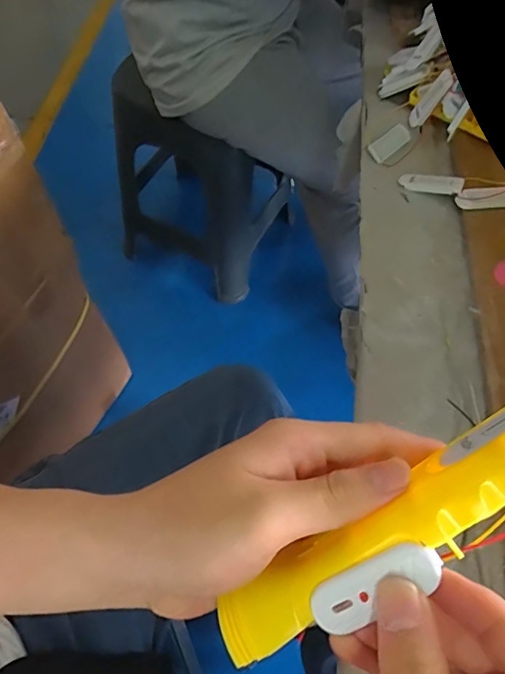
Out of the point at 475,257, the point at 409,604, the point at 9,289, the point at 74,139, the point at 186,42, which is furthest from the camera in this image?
the point at 74,139

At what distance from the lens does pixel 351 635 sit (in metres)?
0.168

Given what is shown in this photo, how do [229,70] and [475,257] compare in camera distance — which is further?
[229,70]

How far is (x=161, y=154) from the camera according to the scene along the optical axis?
1296 mm

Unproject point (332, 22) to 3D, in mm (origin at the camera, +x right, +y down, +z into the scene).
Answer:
(158, -621, 920)

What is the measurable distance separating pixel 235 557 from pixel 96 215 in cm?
149.0

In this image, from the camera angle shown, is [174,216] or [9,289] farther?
[174,216]

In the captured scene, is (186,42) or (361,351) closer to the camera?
(361,351)

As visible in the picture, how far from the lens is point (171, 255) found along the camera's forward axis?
1366mm

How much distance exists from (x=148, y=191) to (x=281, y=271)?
510mm

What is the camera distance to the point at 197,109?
0.827 metres

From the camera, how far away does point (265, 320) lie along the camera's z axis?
156.1cm

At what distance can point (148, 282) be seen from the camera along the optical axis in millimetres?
1415

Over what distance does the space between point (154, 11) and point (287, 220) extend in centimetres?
80.0

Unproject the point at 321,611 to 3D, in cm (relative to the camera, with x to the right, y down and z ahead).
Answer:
(2.5, 10.0, 16.9)

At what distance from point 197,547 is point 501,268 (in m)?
0.354

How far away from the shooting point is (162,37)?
770mm

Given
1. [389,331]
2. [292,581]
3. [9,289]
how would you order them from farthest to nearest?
1. [9,289]
2. [389,331]
3. [292,581]

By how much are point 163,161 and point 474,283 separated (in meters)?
1.186

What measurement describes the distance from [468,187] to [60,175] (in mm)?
1367

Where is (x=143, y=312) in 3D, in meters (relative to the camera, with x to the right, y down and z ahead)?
(-0.343, -0.077, 1.465)

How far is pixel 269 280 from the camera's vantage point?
1.598 meters

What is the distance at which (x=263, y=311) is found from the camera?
5.119 ft
